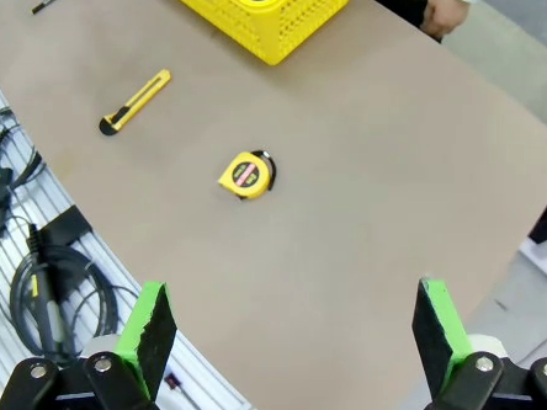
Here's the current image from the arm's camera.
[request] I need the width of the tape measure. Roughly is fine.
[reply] 0.07 m
